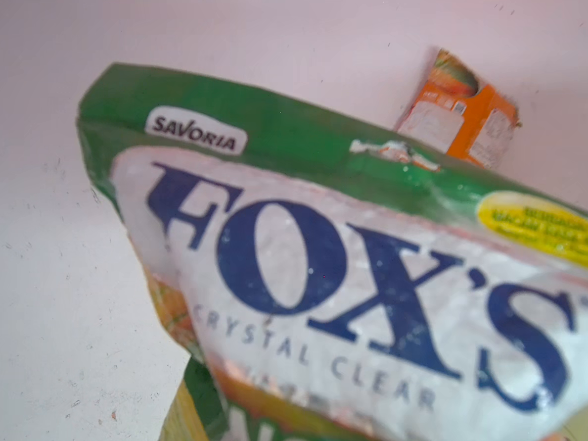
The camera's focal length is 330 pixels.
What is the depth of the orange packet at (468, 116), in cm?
36.9
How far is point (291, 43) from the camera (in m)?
0.386
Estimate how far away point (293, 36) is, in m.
0.387
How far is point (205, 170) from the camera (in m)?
0.061
